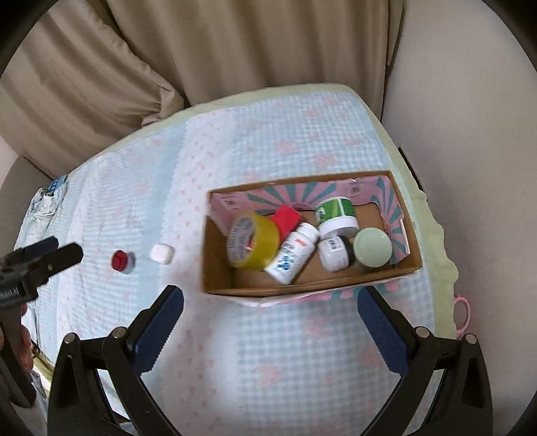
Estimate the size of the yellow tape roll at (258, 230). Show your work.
True span ≈ 8.7 cm
Opposite edges: (249, 269), (256, 214)
Span in the image = √((256 - 249)² + (269 - 214)²) = 55 px
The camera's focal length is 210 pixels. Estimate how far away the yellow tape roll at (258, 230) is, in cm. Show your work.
Distance = focal length × true span / span in the image = 210 × 8.7 / 55 = 33.2 cm
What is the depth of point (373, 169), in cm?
39.6
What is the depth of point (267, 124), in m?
0.507
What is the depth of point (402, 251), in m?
0.264
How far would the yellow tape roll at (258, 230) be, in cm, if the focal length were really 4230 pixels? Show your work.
Distance = focal length × true span / span in the image = 4230 × 8.7 / 55 = 669.1 cm
